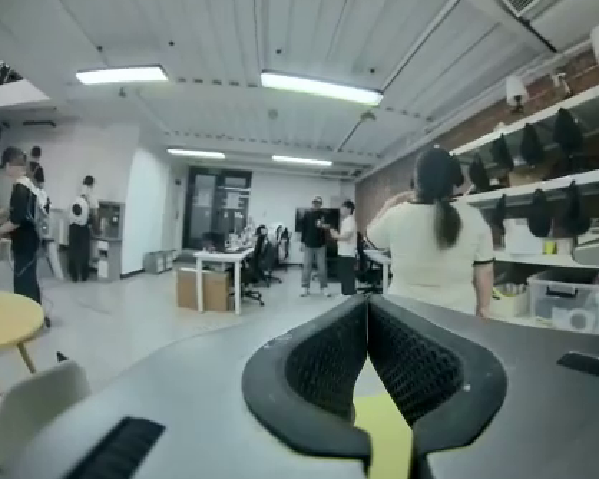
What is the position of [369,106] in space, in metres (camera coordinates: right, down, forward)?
(0.876, -1.789, 2.460)

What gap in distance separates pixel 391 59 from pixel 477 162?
54.17 inches

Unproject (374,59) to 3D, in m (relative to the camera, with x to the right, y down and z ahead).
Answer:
(0.653, -1.762, 1.573)

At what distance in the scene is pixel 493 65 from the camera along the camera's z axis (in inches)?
44.12

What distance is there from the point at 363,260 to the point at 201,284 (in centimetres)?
250.1

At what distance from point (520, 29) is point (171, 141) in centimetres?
571.0

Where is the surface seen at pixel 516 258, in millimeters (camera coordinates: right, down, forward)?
(1253, 195, 903)

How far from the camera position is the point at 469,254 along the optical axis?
2.211 feet

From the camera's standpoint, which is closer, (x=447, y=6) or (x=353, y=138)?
(x=447, y=6)

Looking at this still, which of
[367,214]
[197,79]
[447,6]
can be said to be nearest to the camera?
[447,6]

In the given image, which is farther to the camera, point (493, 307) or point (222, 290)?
point (222, 290)

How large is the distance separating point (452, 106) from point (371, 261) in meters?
2.850

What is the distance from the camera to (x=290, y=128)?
351.6 centimetres

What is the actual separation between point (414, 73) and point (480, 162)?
1.357 meters

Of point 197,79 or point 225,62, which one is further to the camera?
point 197,79

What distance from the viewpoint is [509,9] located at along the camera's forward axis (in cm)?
45.7

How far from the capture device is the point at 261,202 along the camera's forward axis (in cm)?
534.8

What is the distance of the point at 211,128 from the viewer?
378.1cm

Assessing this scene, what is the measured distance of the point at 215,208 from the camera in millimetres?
5516

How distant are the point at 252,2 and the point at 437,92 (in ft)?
7.315

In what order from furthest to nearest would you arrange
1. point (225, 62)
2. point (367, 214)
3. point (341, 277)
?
1. point (367, 214)
2. point (341, 277)
3. point (225, 62)

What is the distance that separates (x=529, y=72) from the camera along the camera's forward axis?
76.8cm

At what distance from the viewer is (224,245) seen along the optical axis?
311.8cm
